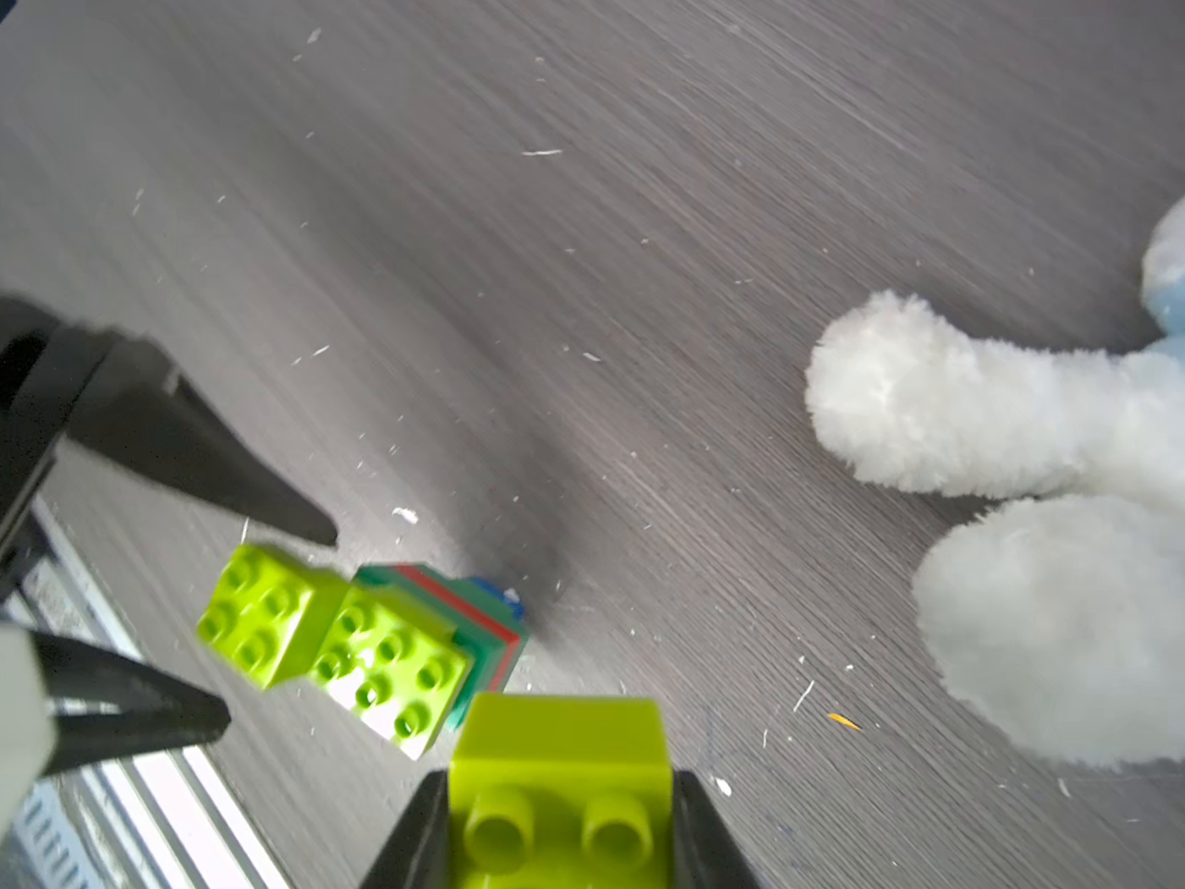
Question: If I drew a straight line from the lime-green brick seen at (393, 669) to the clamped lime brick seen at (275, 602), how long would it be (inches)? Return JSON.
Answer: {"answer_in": 1.6}

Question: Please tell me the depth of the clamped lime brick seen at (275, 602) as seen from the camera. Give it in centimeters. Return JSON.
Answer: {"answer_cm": 17.8}

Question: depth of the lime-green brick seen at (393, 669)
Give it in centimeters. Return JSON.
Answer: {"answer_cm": 18.6}

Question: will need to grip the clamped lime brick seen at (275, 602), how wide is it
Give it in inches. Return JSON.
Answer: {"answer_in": 1.4}

